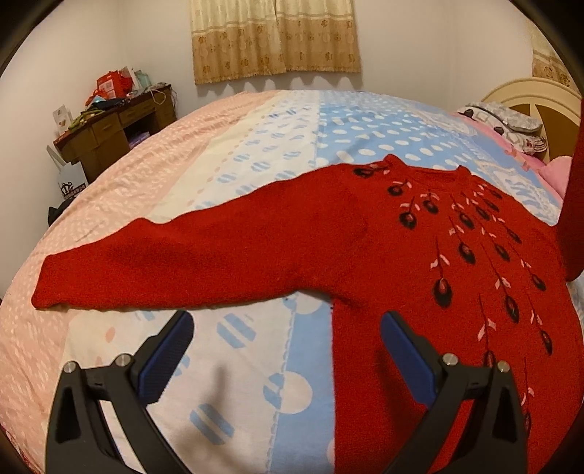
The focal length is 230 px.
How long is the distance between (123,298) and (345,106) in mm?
788

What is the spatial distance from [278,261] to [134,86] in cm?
250.6

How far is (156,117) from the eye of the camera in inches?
60.90

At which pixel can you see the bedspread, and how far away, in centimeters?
(255,153), 36.4 centimeters

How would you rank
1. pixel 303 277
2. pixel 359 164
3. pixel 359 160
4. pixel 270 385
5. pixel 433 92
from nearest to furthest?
pixel 270 385 → pixel 303 277 → pixel 359 164 → pixel 359 160 → pixel 433 92

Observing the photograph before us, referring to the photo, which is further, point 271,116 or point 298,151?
point 271,116

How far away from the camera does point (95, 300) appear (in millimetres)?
160

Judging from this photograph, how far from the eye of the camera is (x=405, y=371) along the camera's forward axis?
76 mm

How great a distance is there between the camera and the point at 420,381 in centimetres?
6.2

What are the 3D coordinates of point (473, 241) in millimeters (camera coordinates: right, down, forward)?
(208, -8, 181)

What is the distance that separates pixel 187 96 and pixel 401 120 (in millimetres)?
2158

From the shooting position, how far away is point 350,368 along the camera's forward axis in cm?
11.9

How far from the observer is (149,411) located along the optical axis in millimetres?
104

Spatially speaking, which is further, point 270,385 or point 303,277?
point 303,277

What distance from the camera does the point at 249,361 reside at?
135 millimetres

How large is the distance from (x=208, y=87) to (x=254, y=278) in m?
2.303

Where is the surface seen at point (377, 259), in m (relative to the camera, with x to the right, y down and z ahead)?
(0.078, 0.009, 0.176)

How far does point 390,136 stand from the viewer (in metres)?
0.404
